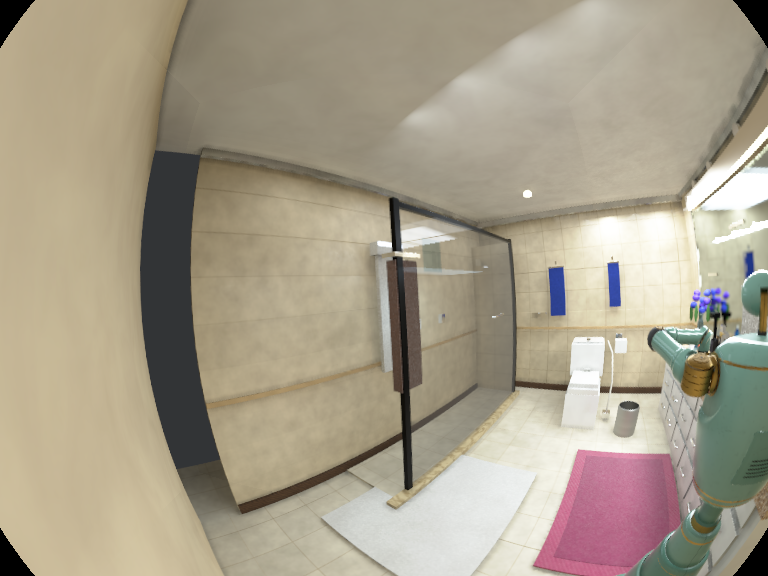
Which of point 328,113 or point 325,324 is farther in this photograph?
point 325,324

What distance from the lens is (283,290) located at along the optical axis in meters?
1.90

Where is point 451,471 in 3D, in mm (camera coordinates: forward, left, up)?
(1974, -593, -1613)

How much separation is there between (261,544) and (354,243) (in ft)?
8.34

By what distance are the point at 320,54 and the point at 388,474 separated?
2.93 m

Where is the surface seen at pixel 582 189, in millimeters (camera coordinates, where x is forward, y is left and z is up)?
(2475, -2338, 1160)

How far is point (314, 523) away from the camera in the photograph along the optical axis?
55.34 inches

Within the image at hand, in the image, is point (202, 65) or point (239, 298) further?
point (239, 298)

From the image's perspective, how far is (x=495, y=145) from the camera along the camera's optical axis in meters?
1.76

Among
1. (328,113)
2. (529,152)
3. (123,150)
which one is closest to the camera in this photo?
(123,150)

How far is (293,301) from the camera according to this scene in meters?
1.96

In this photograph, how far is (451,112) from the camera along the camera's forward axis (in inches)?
54.37

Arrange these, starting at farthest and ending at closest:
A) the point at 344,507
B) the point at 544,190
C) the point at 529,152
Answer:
1. the point at 544,190
2. the point at 529,152
3. the point at 344,507

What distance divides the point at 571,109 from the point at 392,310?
179.5cm

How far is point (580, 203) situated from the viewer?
9.802 ft

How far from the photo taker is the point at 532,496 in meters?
1.44

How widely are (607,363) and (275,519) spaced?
4276 mm

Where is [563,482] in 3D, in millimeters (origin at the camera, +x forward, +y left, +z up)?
(1477, -1460, -1582)

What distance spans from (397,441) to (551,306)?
9.093 ft

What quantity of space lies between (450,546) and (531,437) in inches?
65.00

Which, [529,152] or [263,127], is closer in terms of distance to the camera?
[263,127]

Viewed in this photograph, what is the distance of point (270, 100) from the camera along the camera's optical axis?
1134mm

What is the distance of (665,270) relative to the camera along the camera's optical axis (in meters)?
2.23
